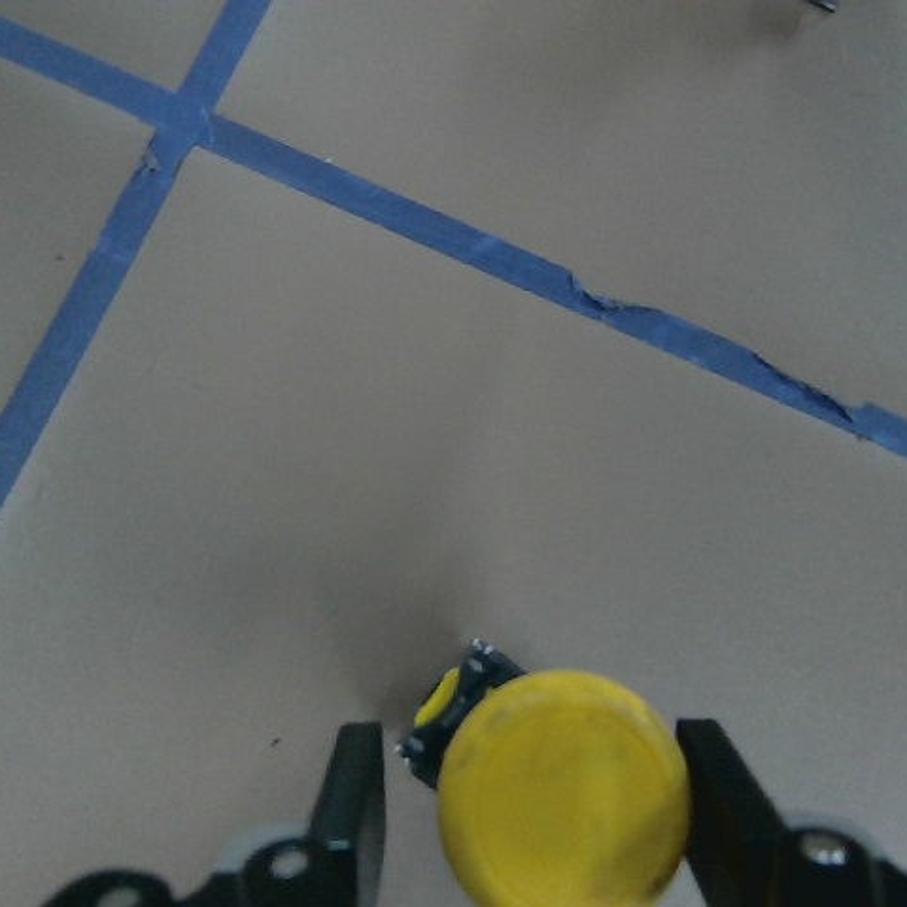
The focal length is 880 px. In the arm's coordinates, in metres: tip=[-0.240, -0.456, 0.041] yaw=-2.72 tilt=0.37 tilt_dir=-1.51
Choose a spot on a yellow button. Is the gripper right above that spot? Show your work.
Yellow button: pixel (564, 783)
Going straight down, the gripper lands at: (527, 769)
Gap right in the image ≈ 0.001 m
Gap up in the image ≈ 0.000 m
Image right, in the arm's axes = (cos(yaw), sin(yaw)) = (cos(-2.72), sin(-2.72)) = (-0.912, -0.409)
Image up, in the arm's axes = (-sin(yaw), cos(yaw)) = (0.409, -0.912)
Move = gap right · image right + gap up · image up = 0.001 · (-0.912, -0.409) + 0.000 · (0.409, -0.912) = (-0.001, 0.000) m
New position = tip + move = (-0.240, -0.456) + (-0.001, 0.000) = (-0.241, -0.456) m
Distance to move = √((-0.001)² + 0.000²) = 0.001 m
Lined up (within 0.02 m)? 0.001 < 0.02, so yes
